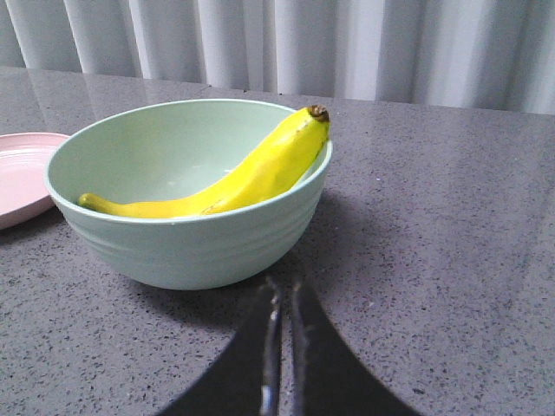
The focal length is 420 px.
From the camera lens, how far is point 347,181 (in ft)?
1.464

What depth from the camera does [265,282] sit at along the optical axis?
319 millimetres

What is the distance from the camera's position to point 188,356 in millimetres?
264

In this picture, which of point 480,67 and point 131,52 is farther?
point 131,52

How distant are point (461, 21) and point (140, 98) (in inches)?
19.39

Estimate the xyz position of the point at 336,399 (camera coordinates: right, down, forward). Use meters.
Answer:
(0.008, 0.030, 0.065)

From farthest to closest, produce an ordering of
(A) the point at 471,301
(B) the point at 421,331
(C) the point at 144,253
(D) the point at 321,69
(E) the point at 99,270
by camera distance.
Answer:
1. (D) the point at 321,69
2. (E) the point at 99,270
3. (A) the point at 471,301
4. (B) the point at 421,331
5. (C) the point at 144,253

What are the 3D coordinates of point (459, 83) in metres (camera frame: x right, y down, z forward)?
(0.257, -0.166, 0.617)

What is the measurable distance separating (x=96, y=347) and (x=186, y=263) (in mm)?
87

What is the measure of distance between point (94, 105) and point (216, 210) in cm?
46.3

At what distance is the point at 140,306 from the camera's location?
30.1 cm

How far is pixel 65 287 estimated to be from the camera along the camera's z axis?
0.319 meters

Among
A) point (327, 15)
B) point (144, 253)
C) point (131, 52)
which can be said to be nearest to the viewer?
point (144, 253)

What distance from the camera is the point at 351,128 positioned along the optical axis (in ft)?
1.857

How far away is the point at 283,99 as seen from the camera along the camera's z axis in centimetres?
68.1

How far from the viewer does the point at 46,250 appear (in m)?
0.357

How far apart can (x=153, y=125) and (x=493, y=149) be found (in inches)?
15.06

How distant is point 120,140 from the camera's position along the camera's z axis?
36.1 centimetres

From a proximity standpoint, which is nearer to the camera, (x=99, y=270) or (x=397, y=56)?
(x=99, y=270)

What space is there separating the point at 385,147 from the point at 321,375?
0.467m

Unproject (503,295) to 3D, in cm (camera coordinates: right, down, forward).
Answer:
(15.7, 6.8, 30.2)

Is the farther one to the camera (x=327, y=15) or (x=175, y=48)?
(x=175, y=48)

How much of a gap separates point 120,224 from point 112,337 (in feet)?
0.303
